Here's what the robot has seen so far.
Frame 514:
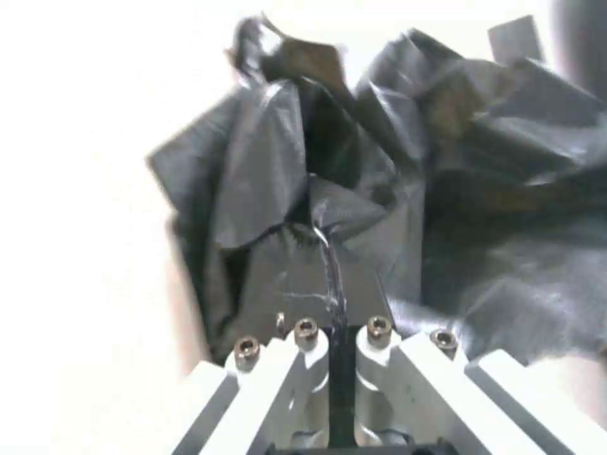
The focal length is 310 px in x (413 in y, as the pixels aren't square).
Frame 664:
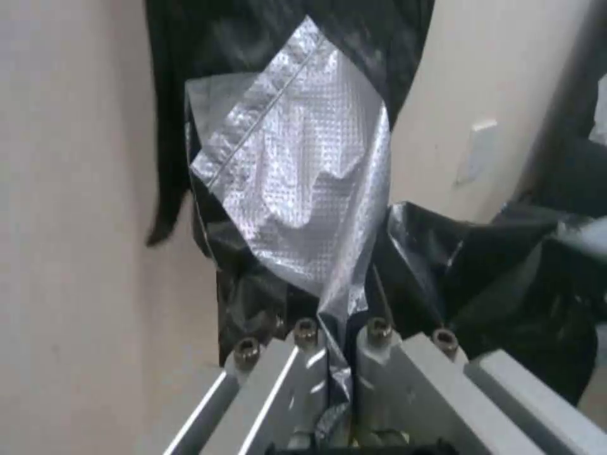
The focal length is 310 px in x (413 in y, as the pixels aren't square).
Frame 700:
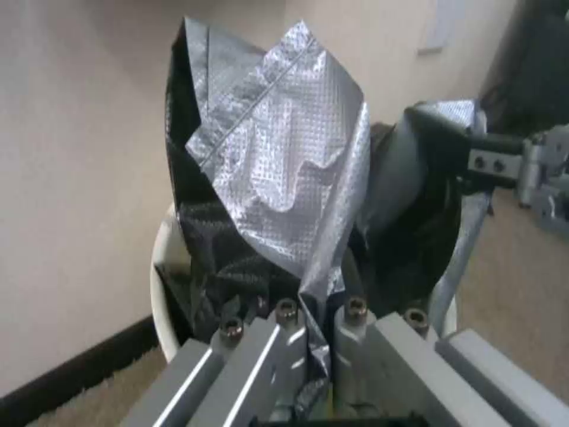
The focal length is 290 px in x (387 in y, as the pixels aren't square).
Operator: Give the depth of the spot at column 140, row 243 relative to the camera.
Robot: 15.0 inches.
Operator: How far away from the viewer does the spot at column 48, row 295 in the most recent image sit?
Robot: 13.3 inches.
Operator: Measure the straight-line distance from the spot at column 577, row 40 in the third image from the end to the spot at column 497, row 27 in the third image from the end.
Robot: 8.9 inches.
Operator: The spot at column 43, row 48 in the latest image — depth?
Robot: 9.2 inches.
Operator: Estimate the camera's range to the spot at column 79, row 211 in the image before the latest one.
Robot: 9.8 inches.
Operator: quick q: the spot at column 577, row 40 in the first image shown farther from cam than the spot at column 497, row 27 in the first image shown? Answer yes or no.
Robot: Yes.
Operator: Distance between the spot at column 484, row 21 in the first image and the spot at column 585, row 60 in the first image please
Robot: 10.4 inches.
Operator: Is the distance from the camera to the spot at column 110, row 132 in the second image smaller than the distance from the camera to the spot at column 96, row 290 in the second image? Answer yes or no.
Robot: Yes.
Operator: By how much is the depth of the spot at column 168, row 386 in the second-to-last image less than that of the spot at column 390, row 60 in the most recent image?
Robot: 3.1 inches.
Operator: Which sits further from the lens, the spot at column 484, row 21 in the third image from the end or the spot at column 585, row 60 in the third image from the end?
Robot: The spot at column 585, row 60 in the third image from the end.
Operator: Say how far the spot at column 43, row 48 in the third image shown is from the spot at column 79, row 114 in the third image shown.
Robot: 1.9 inches.
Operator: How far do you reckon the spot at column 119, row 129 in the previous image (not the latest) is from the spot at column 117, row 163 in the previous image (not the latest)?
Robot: 0.9 inches.
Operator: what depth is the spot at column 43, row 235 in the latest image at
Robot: 11.9 inches.
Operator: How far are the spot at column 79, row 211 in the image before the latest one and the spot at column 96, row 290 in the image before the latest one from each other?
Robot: 2.7 inches.
